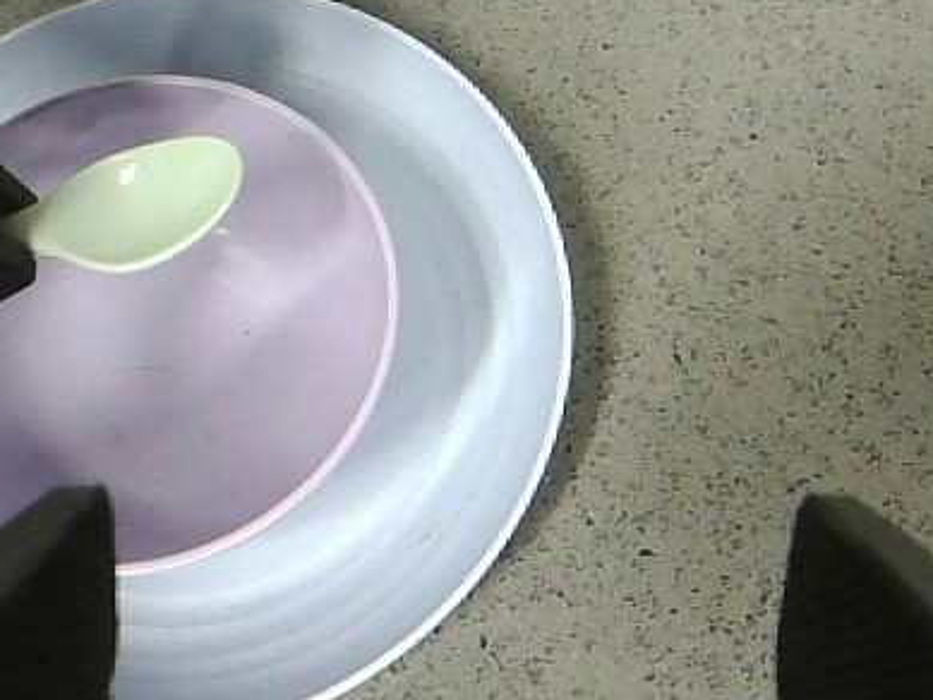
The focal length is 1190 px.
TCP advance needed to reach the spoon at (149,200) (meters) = 0.166
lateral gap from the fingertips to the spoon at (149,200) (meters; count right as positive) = -0.071
